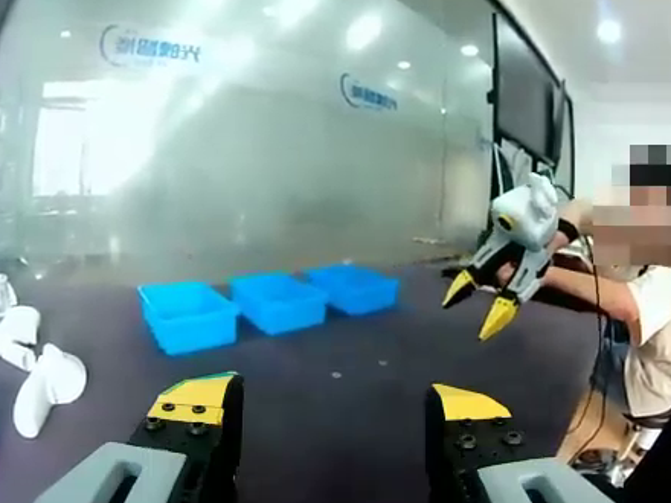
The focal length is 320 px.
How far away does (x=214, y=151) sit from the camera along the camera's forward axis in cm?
66.3

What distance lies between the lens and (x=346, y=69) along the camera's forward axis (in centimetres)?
83.6

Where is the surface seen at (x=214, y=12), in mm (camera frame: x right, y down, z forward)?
(-289, -562, 568)

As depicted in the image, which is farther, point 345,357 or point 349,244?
point 349,244

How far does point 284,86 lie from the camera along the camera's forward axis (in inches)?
28.84

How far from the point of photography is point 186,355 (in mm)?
382

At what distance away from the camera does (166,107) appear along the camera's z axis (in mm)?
571

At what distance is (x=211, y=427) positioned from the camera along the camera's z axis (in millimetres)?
74

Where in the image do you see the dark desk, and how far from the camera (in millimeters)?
(346, 486), 201 millimeters

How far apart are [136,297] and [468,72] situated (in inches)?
60.51

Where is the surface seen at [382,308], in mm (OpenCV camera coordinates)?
(91, 112, 620)

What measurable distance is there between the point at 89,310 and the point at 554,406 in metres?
0.73

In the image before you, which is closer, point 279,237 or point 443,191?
point 279,237

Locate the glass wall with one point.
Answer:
[224,107]

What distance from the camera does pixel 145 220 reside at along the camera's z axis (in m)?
0.60

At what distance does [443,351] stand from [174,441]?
436 mm

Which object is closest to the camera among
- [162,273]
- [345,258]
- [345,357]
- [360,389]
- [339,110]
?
[360,389]

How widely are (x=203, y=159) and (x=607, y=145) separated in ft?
11.35

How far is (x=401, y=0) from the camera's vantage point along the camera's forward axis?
2.995 ft
